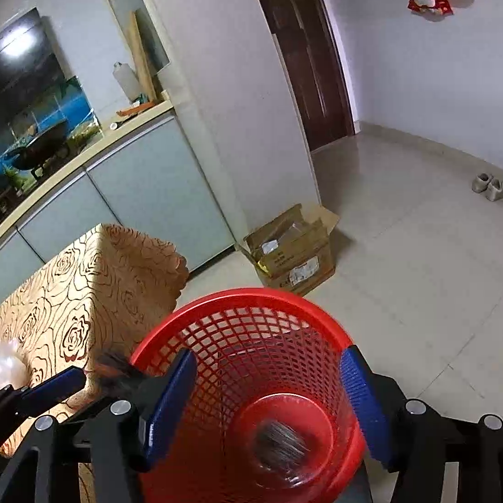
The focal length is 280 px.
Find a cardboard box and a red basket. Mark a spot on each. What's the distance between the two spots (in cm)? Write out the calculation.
Cardboard box: pixel (290, 253), depth ≈ 95.5 cm
Red basket: pixel (267, 350), depth ≈ 29.1 cm
Difference in the image plane ≈ 18.6 cm
Depth difference = 95.5 - 29.1 = 66.4 cm
Total distance = sqrt(difference in the image plane^2 + depth difference^2) = sqrt(18.6^2 + 66.4^2) = 69.0 cm
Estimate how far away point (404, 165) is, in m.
1.508
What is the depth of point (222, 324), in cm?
27.0
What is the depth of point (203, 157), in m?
0.918
